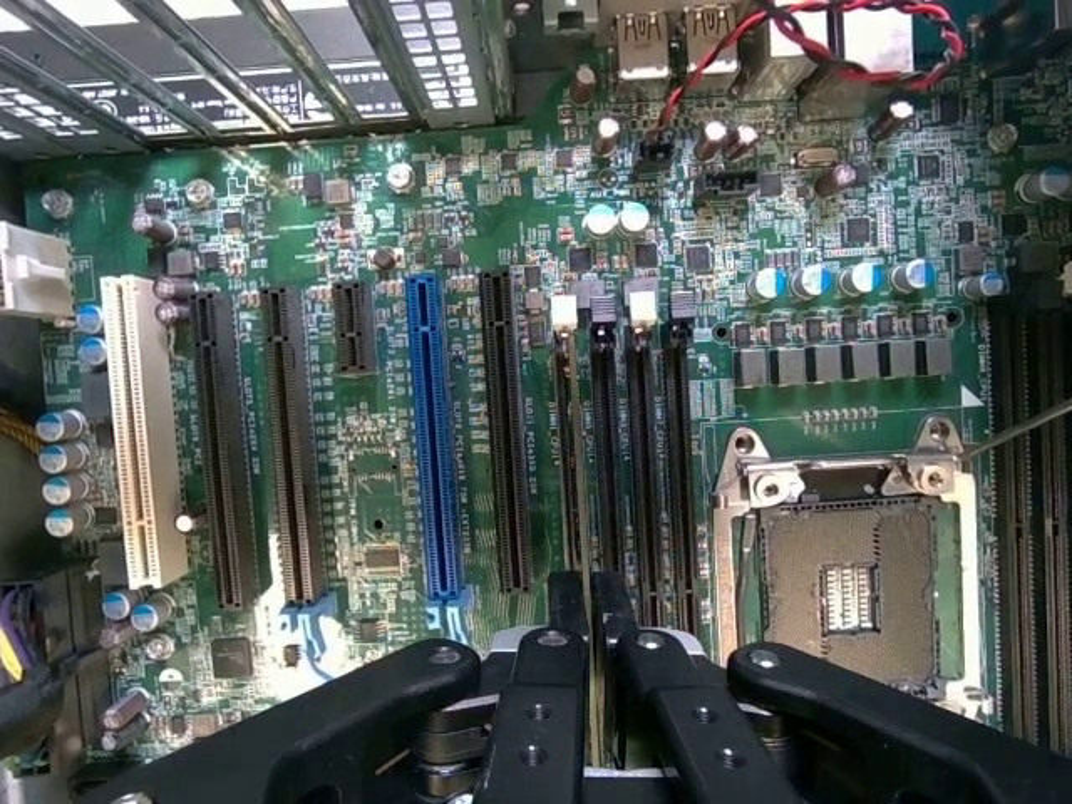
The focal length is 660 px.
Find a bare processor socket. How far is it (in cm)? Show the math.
Location: (845, 588)
Opposite edges: (717, 580), (978, 564)
Size in the image = sqrt((978 - 717)^2 + (580 - 564)^2) = 261 px
True size ≈ 7.7 cm
Distance from the camera = focal length * true size / size in the image = 660 * 7.7 / 261 = 19.5 cm
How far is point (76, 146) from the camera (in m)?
0.184
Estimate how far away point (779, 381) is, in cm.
18.5
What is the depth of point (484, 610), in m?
0.195
